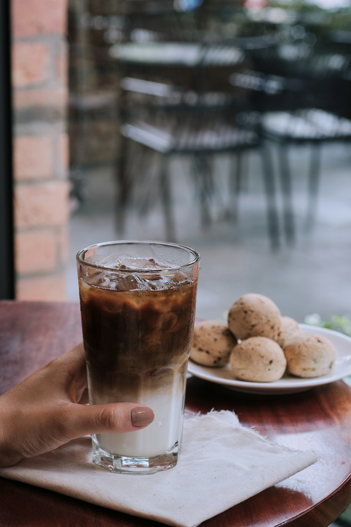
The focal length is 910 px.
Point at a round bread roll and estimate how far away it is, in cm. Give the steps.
Location: (258, 360)
Endpoints: (230, 358), (285, 362)
Apparent size = √((285 - 230)² + (362 - 358)²) = 55 px
True size ≈ 4.4 cm
Distance = focal length × true size / apparent size = 910 × 4.4 / 55 = 72.8 cm
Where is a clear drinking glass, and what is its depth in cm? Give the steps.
Location: (138, 342)
Endpoints: (137, 241), (141, 472)
Apparent size = √((141 - 137)² + (472 - 241)²) = 231 px
True size ≈ 15.6 cm
Distance = focal length × true size / apparent size = 910 × 15.6 / 231 = 61.5 cm
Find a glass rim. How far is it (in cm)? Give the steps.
Location: (139, 243)
Endpoints: (75, 255), (199, 257)
Apparent size = √((199 - 75)² + (257 - 255)²) = 124 px
True size ≈ 8.5 cm
Distance = focal length × true size / apparent size = 910 × 8.5 / 124 = 62.4 cm
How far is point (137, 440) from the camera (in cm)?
61.9
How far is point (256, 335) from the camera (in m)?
0.734
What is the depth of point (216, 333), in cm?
74.5
